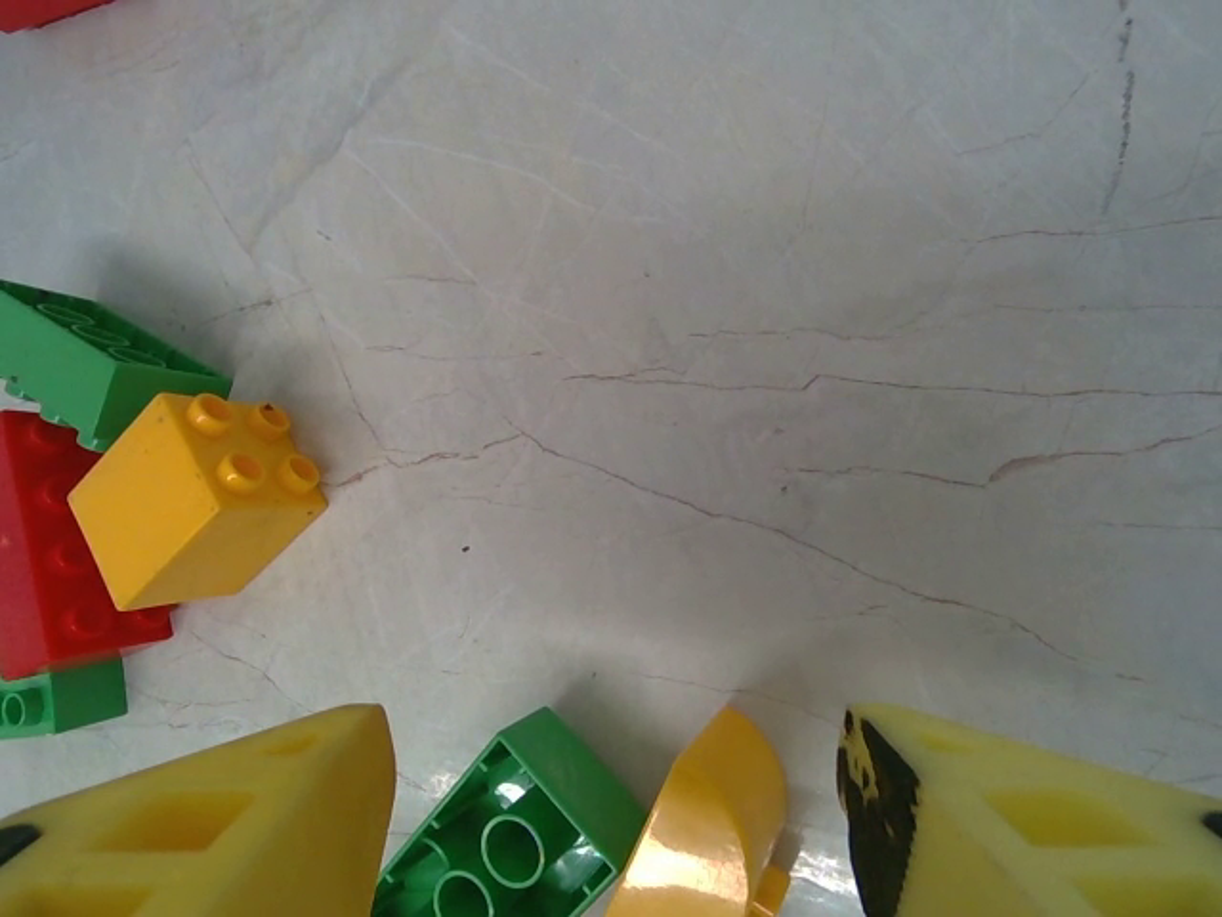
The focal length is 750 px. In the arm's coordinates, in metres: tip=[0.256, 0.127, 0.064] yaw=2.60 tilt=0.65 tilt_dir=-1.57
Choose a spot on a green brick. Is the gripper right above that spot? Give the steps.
Green brick: pixel (73, 358)
Spot straight below the gripper: (717, 667)
Offset right in the image ≈ -0.142 m
Offset up in the image ≈ 0.067 m
Image right, in the arm's axes = (cos(yaw), sin(yaw)) = (cos(2.60), sin(2.60)) = (-0.857, 0.516)
Image up, in the arm's axes = (-sin(yaw), cos(yaw)) = (-0.516, -0.857)
Move = offset right × image right + offset up × image up = -0.142 × (-0.857, 0.516) + 0.067 × (-0.516, -0.857) = (0.087, -0.131) m
New position = tip + move = (0.256, 0.127) + (0.087, -0.131) = (0.343, -0.004) m
Distance to move = √(0.087² + (-0.131)²) = 0.157 m
Lined up (within 0.02 m)? 0.157 ≥ 0.02, so no
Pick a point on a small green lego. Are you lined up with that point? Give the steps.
Small green lego: pixel (537, 830)
Spot straight below the gripper: (717, 667)
Offset right in the image ≈ -0.028 m
Offset up in the image ≈ -0.026 m
Image right, in the arm's axes = (cos(yaw), sin(yaw)) = (cos(2.60), sin(2.60)) = (-0.857, 0.516)
Image up, in the arm's axes = (-sin(yaw), cos(yaw)) = (-0.516, -0.857)
Move = offset right × image right + offset up × image up = -0.028 × (-0.857, 0.516) + (-0.026) × (-0.516, -0.857) = (0.037, 0.008) m
New position = tip + move = (0.256, 0.127) + (0.037, 0.008) = (0.293, 0.135) m
Distance to move = √(0.037² + 0.008²) = 0.038 m
Lined up (within 0.02 m)? 0.038 ≥ 0.02, so no
